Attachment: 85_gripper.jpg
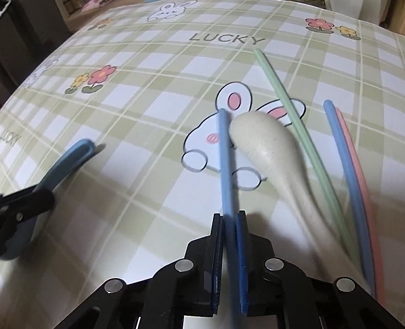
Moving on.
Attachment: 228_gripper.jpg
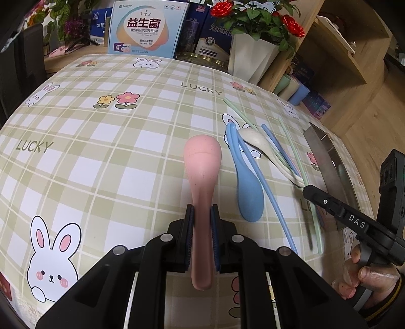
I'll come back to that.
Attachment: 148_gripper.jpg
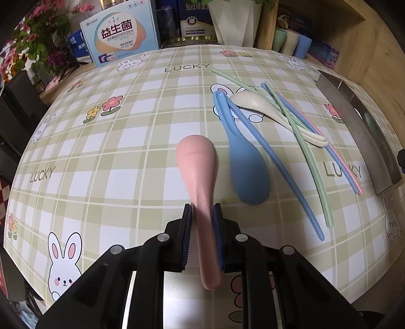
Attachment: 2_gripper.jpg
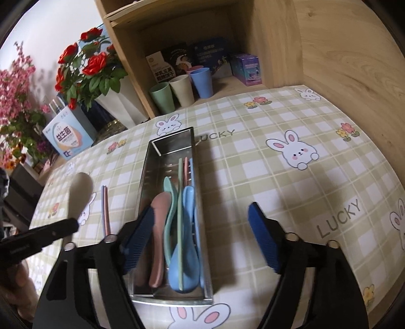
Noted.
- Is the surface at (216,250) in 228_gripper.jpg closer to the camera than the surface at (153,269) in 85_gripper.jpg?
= yes
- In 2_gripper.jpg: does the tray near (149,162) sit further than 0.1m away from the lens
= yes
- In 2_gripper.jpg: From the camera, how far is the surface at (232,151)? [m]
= 0.278
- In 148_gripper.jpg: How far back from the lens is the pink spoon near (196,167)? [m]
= 0.134
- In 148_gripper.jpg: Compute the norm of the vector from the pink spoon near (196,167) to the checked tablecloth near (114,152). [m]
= 0.108
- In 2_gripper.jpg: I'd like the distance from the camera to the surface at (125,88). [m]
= 0.405
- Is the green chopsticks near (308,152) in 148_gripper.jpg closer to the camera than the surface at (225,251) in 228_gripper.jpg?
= no
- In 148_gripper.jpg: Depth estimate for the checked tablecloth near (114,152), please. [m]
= 0.167
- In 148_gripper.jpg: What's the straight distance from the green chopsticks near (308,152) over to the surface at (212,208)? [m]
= 0.129
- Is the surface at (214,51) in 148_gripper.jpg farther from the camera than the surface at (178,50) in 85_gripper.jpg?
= yes
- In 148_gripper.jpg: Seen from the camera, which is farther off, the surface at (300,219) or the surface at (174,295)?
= surface at (300,219)
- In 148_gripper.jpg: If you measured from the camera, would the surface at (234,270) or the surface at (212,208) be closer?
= surface at (234,270)
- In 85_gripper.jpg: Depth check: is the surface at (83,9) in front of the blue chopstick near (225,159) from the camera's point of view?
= no
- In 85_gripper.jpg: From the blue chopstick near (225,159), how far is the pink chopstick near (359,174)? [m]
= 0.092
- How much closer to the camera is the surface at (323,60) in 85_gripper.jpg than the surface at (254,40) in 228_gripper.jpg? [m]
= 0.133
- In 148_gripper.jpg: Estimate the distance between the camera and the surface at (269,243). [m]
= 0.113
